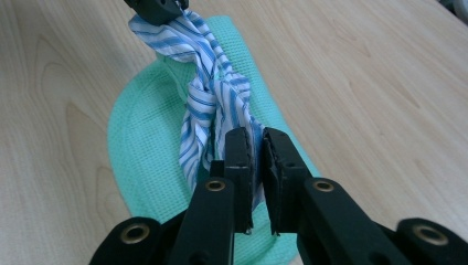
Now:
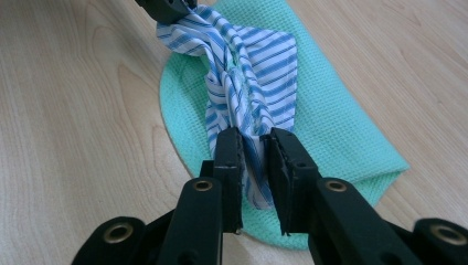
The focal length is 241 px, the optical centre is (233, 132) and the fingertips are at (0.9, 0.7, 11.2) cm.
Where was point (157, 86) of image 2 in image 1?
[105, 125]
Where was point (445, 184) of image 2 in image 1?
[379, 217]
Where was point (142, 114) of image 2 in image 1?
[88, 154]
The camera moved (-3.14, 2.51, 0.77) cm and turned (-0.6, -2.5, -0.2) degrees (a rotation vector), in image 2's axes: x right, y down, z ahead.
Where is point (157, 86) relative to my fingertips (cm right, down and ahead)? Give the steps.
Match in image 1: (105, 125)
Lens distortion: small
Without the rotation = (105, 125) rotated by (0.6, 2.5, 0.2) degrees = (118, 122)
Shift in x = 118 - 157 = -39 px
Pixels from centre = 118 - 233 = -115 px
Depth = (focal length × move right - pixels from centre × move ahead) / shift = (241 × (-3.14) - (-115) × 0.77) / (-39) = (-756.74 - (-88.55)) / (-39) = -668.19 / (-39) = 17.1 cm
Right of the camera = (x - centre x) × depth / focal length = (157 - 233) × 17.1 / 241 = -5.4 cm
Down from the camera = (y - centre y) × depth / focal length = (86 - 132) × 17.1 / 241 = -3.3 cm
Offset = (right, down, depth) - fingertips = (-5.4, -3.3, 17.1) - (0.9, 0.7, 11.2) = (-6.3, -4.0, 5.9) cm
If I closed now, would that point be between the fingertips? no
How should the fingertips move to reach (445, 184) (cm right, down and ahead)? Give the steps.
Match in image 1: (379, 217)
Lens distortion: small
Without the rotation = (379, 217) rotated by (0.6, 2.5, 0.2) degrees = (393, 217)
Shift in x = 393 - 445 = -52 px
Pixels from centre = 393 - 233 = 160 px
Depth = (focal length × move right - pixels from centre × move ahead) / shift = (241 × (-3.14) - 160 × 0.77) / (-52) = (-756.74 - 123.2) / (-52) = -879.94 / (-52) = 16.9 cm
Right of the camera = (x - centre x) × depth / focal length = (445 - 233) × 16.9 / 241 = 14.9 cm
Down from the camera = (y - centre y) × depth / focal length = (184 - 132) × 16.9 / 241 = 3.6 cm
Offset = (right, down, depth) - fingertips = (14.9, 3.6, 16.9) - (0.9, 0.7, 11.2) = (14.0, 2.9, 5.7) cm
If I closed now, would that point be between the fingertips? no
